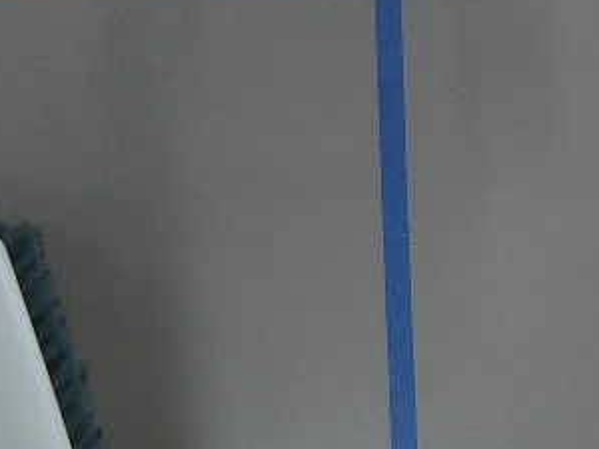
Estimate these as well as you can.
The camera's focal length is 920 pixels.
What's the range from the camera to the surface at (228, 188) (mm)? Looking through the camera, the surface at (228, 188) is about 348mm away.
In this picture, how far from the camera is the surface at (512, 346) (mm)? The range from the camera to the surface at (512, 346) is 348mm.
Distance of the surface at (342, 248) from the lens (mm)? From the viewpoint of this photo, the surface at (342, 248) is 348mm away.
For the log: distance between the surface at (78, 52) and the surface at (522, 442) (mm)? As the crow flies, the surface at (78, 52) to the surface at (522, 442) is 222mm.
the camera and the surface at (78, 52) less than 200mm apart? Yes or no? no
